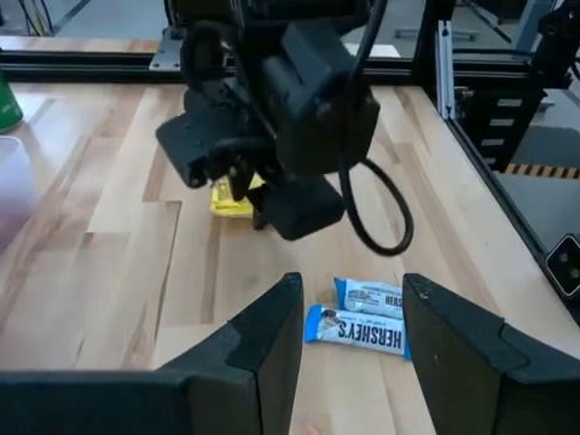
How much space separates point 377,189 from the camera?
45.8cm

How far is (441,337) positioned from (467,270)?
1.080ft

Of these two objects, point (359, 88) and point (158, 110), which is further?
point (158, 110)

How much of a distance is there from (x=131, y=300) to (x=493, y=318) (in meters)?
0.326

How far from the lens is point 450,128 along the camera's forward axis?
566mm

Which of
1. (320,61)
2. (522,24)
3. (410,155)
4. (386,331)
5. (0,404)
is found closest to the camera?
(0,404)

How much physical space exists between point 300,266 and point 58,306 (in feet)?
0.681

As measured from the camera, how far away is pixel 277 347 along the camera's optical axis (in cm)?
7.0

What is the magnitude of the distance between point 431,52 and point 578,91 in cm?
288.2

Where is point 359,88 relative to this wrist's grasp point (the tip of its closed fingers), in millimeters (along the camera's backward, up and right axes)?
(-97, 88, 19)

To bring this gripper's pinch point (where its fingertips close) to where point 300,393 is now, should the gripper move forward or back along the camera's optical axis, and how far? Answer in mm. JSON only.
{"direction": "forward", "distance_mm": 179}

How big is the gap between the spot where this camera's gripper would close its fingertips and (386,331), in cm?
22.4

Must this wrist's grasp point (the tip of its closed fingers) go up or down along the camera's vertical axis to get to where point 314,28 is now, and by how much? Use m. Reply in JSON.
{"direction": "up", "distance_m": 0.122}

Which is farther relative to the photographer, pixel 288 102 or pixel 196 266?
pixel 196 266

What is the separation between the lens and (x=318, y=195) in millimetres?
300

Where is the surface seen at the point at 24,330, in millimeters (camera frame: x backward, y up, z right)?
(-323, -90, -209)

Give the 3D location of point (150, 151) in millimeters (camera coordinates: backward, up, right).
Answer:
(-501, 82, -173)

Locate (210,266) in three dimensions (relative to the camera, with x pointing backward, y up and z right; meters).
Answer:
(-0.371, -0.046, -0.073)

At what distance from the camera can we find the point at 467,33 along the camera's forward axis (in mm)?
2986

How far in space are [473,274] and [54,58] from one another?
27.24 inches

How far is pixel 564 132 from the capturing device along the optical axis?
2180 millimetres

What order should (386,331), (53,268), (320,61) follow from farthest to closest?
(53,268)
(386,331)
(320,61)

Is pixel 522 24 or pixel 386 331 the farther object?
pixel 522 24

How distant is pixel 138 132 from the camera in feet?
1.747

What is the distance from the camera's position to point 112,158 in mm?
489

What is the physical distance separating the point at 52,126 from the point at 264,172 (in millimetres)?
379

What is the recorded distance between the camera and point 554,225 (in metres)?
1.664
